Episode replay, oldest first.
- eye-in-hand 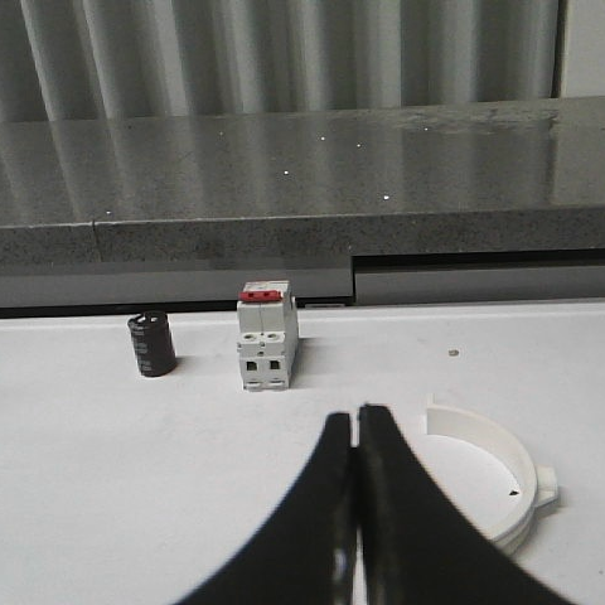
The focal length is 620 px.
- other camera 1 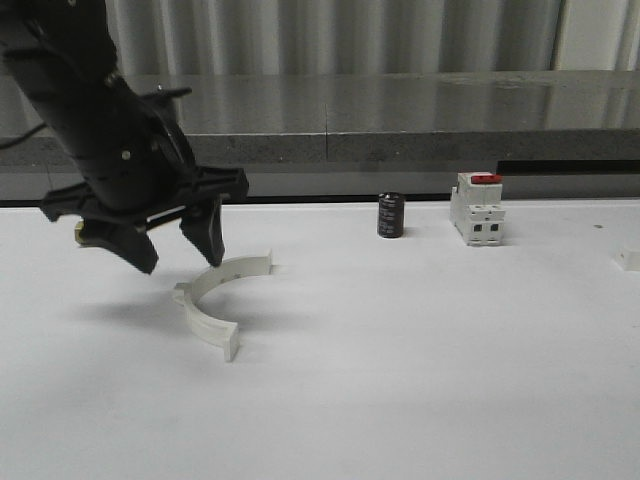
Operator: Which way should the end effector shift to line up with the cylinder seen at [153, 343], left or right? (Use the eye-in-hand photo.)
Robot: left
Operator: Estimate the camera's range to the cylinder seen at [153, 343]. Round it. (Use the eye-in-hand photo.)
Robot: 49 cm
